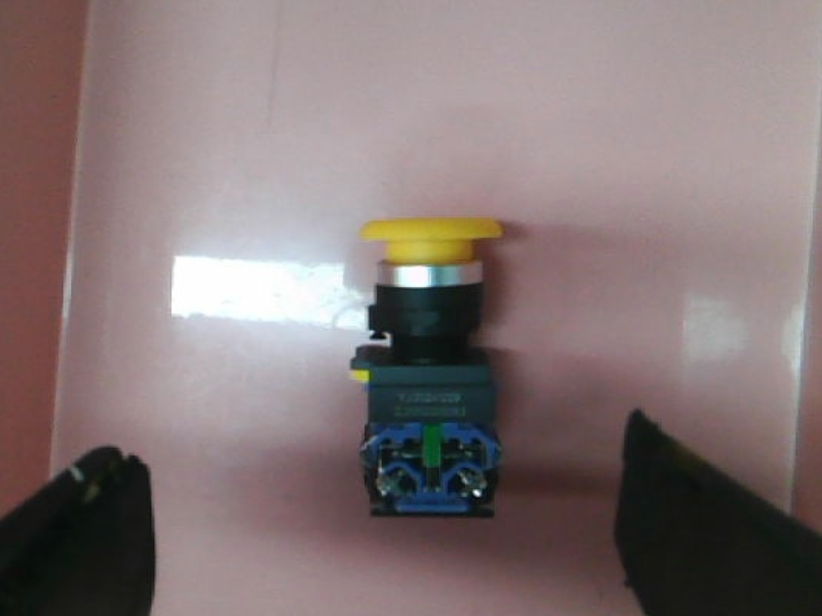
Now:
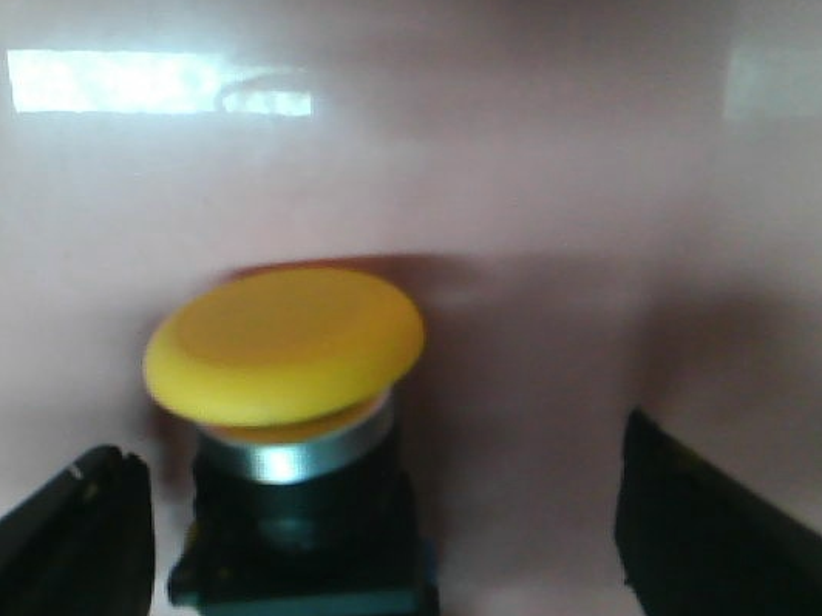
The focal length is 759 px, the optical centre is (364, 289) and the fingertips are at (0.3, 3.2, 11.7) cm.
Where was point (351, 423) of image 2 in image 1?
[457, 266]
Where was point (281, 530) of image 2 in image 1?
[414, 320]
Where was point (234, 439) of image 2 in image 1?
[395, 265]
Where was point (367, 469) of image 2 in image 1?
[461, 293]
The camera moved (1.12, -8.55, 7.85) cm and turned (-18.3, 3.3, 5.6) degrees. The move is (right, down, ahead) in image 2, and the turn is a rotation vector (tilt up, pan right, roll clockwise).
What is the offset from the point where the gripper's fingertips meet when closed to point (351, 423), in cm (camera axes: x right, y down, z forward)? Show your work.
In image 1: (457, 266)
Lens distortion: small
With the camera's turn undone = (457, 266) rotated by (18.3, -3.3, -5.6) degrees = (402, 6)
Shift in y = 6 - 423 = -417 px
Pixels from centre = 6 - 289 = -283 px
Depth = (focal length * move down - pixels from centre * move ahead) / shift = (759 * (-8.55) - (-283) * 7.85) / (-417) = (-6489.45 - (-2221.55)) / (-417) = -4267.9 / (-417) = 10.2 cm
Right of the camera = (x - centre x) * depth / focal length = (351 - 364) * 10.2 / 759 = -0.2 cm
Down from the camera = (y - centre y) * depth / focal length = (423 - 289) * 10.2 / 759 = 1.8 cm
From the fingertips = (right, down, depth) - fingertips = (-0.2, 1.8, 10.2) - (0.3, 3.2, 11.7) = (-0.5, -1.4, -1.5) cm
If I closed now, would that point be between the fingertips? no
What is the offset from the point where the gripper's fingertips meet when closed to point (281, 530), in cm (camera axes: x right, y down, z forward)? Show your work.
In image 1: (414, 320)
Lens distortion: small
With the camera's turn undone = (414, 320) rotated by (18.3, -3.3, -5.6) degrees = (362, 69)
Shift in y = 69 - 530 = -461 px
Pixels from centre = 69 - 289 = -220 px
Depth = (focal length * move down - pixels from centre * move ahead) / shift = (759 * (-8.55) - (-220) * 7.85) / (-461) = (-6489.45 - (-1727)) / (-461) = -4762.45 / (-461) = 10.3 cm
Right of the camera = (x - centre x) * depth / focal length = (281 - 364) * 10.3 / 759 = -1.1 cm
Down from the camera = (y - centre y) * depth / focal length = (530 - 289) * 10.3 / 759 = 3.3 cm
From the fingertips = (right, down, depth) - fingertips = (-1.1, 3.3, 10.3) - (0.3, 3.2, 11.7) = (-1.4, 0.1, -1.4) cm
If I closed now, would that point be between the fingertips? yes
